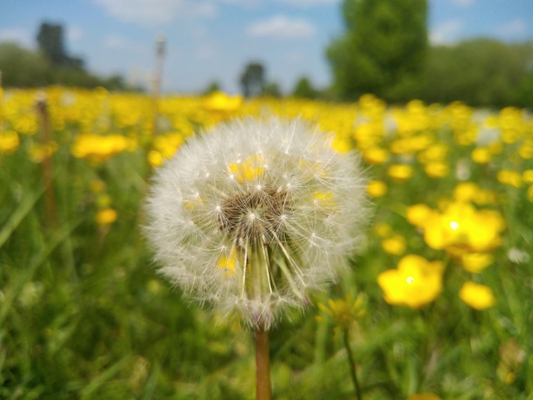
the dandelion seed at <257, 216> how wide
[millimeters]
approx. 44 mm
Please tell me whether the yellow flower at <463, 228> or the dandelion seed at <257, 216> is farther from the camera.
the yellow flower
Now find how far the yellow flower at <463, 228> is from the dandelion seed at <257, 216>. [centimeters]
approx. 6.9 cm
